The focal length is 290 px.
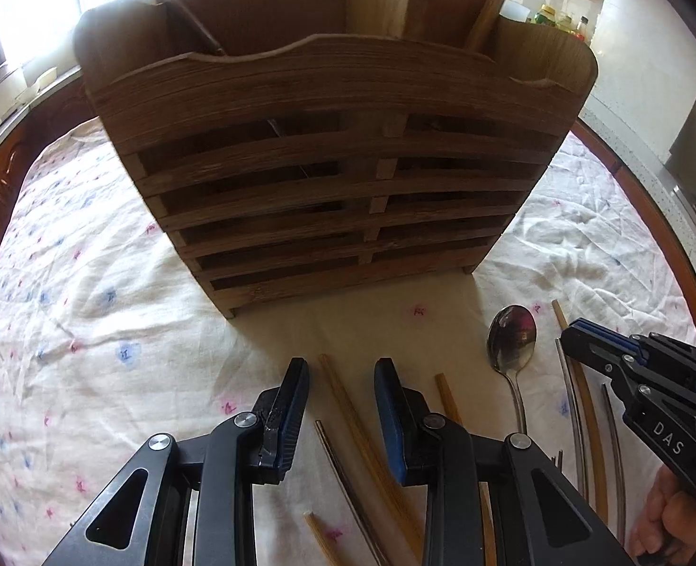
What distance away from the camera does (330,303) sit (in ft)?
0.46

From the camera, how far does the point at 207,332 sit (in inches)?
5.02

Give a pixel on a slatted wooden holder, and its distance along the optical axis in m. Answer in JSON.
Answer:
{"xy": [334, 171], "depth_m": 0.078}

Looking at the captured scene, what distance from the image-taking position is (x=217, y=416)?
10.8 centimetres

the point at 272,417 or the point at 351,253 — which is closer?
the point at 272,417

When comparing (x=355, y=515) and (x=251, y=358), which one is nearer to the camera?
(x=355, y=515)

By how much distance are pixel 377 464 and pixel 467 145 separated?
12.3 cm

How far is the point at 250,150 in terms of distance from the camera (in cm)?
6.4

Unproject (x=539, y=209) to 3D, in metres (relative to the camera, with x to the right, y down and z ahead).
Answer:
(0.159, -0.062, 0.199)

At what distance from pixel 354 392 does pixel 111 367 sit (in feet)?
0.41

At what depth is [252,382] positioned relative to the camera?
118 mm

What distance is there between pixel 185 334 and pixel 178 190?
8.4cm

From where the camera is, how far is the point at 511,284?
158mm

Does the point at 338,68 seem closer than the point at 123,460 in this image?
Yes

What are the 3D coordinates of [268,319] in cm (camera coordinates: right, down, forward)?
(-3.7, 1.7, 13.4)

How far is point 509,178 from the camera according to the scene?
96mm

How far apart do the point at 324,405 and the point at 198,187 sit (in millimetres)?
96

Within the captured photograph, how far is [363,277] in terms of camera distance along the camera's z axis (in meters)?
0.14
